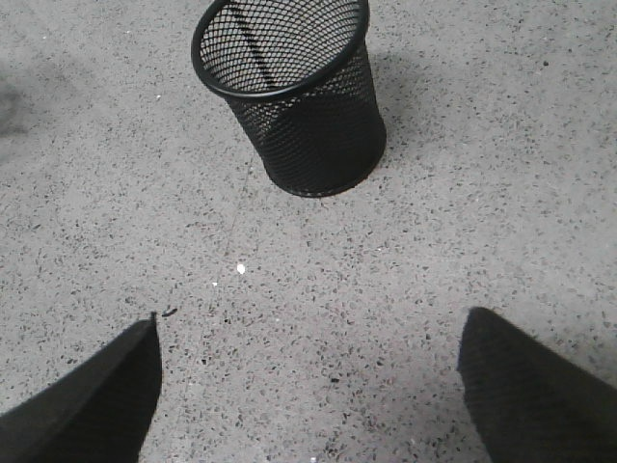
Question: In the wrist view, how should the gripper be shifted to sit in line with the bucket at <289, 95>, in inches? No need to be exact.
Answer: Left: 0 inches and up: 2 inches.

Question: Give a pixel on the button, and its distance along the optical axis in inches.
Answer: I don't see any button in this image.

